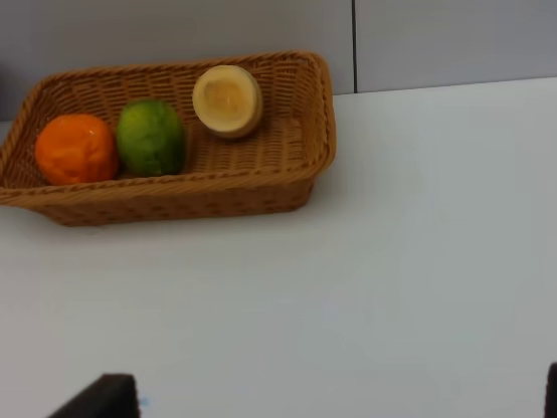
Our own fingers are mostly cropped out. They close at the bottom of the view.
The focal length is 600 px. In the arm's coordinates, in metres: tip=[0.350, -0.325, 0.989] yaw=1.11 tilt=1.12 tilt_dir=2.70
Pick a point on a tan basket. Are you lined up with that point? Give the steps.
Tan basket: at (262, 173)
Where the gripper would land if it went straight down: below the image
Gap right in the image ≈ -0.059 m
Gap up in the image ≈ 0.311 m
Image right, in the arm's axes = (cos(yaw), sin(yaw)) = (cos(1.11), sin(1.11)) = (0.445, 0.896)
Image up, in the arm's axes = (-sin(yaw), cos(yaw)) = (-0.896, 0.445)
Move = gap right × image right + gap up × image up = -0.059 × (0.445, 0.896) + 0.311 × (-0.896, 0.445) = (-0.305, 0.086) m
Goal = tip + move = (0.350, -0.325) + (-0.305, 0.086) = (0.045, -0.239) m
Distance to move = √((-0.305)² + 0.086²) = 0.317 m
Lined up (within 0.02 m)? 0.317 ≥ 0.02, so no
